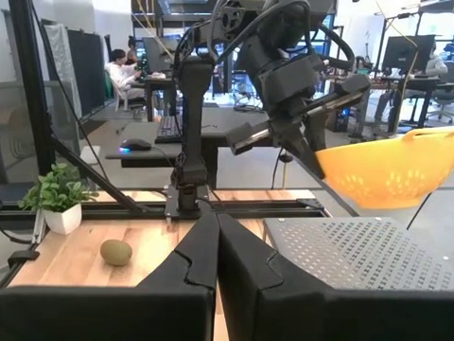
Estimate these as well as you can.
How far ahead of your fingertips is the yellow perforated bowl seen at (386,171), counting only the way the gripper faces? [cm]
~19.2 cm

right shift needed to reach the yellow perforated bowl? Write 1 for yes and 0 for no.
1

